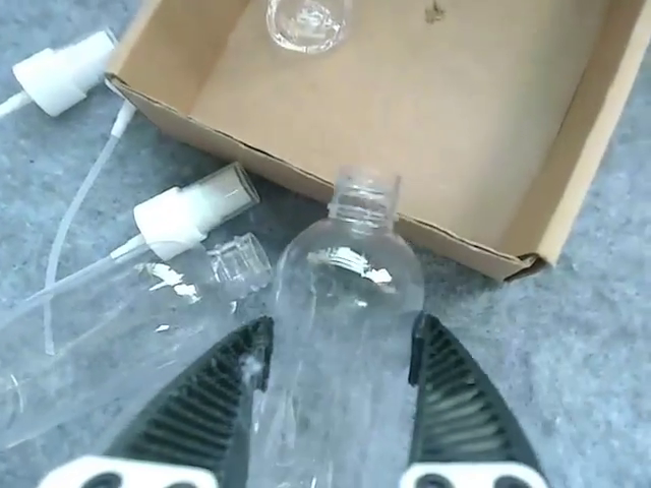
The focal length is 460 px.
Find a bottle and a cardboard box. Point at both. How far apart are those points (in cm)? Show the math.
Bottle: at (303, 25), depth: about 19.3 cm
Cardboard box: at (491, 104), depth: about 17.7 cm
Offset across the image: about 8.3 cm
Depth offset = 19.3 - 17.7 = 1.6 cm
Distance = sqrt(offset across the image^2 + depth offset^2) = sqrt(8.3^2 + 1.6^2) = 8.5 cm
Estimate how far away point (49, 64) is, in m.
0.18
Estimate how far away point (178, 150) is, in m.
0.19
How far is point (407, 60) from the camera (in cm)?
18.5
